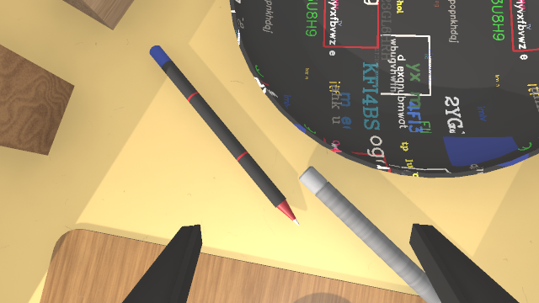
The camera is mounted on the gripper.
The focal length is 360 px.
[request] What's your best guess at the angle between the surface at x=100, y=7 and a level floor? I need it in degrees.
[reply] 90°.
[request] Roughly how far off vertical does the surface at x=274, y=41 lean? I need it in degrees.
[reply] 64°.
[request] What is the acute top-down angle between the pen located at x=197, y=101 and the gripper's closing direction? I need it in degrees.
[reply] 51°.
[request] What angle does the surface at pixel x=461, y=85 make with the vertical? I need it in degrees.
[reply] 90°.
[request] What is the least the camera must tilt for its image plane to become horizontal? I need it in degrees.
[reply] 9°.
